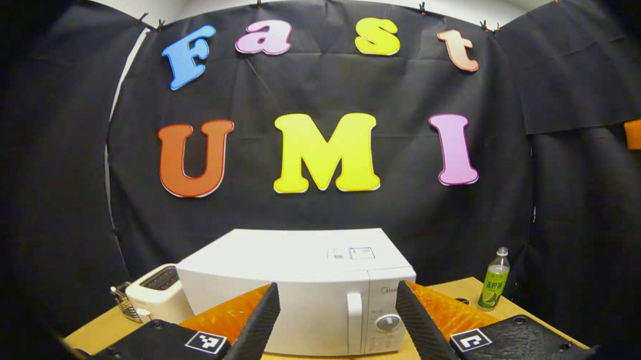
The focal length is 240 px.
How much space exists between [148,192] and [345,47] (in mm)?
977

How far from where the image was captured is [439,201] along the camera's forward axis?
72.6 centimetres

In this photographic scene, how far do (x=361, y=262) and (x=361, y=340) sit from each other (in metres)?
0.18

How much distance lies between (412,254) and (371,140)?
0.47 m

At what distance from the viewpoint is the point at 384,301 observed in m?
0.30

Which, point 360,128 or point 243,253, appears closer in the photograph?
point 243,253

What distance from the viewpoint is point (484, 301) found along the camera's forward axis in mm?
402

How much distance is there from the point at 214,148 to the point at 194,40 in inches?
23.87

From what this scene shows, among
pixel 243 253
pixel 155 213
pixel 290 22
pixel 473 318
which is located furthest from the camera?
pixel 290 22

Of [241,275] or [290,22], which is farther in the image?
[290,22]

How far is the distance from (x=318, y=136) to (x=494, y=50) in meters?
1.03

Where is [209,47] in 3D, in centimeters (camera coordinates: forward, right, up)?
(73.8, -48.5, 63.4)

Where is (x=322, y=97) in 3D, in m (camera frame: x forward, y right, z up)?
(0.771, 0.003, 0.331)

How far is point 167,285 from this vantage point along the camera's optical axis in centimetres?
37.4

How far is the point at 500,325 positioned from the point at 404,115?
2.703ft

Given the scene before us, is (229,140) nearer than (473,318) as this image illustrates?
No

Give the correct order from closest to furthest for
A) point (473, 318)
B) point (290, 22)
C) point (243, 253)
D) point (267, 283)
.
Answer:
point (473, 318) < point (267, 283) < point (243, 253) < point (290, 22)

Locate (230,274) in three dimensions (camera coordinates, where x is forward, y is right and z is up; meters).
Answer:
(0.308, -0.141, -0.162)

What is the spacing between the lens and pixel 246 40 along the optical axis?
758 millimetres

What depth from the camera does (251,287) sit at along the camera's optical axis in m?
0.30

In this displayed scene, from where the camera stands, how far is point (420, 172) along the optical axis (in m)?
0.74

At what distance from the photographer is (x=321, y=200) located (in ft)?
2.45

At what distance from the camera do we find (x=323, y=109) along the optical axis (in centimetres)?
77.1
